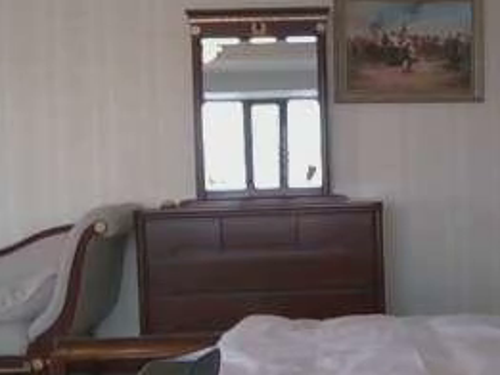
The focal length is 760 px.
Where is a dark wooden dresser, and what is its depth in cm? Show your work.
Location: (221, 264)
Edges: (138, 271), (381, 260)
Span in the image = sqrt((381 - 138)^2 + (271 - 260)^2) = 243 px
True span ≈ 114.5 cm
Depth = focal length * true span / span in the image = 760 * 114.5 / 243 = 358.1 cm
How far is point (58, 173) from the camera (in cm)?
395.3
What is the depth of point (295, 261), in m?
3.585
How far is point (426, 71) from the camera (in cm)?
407.1
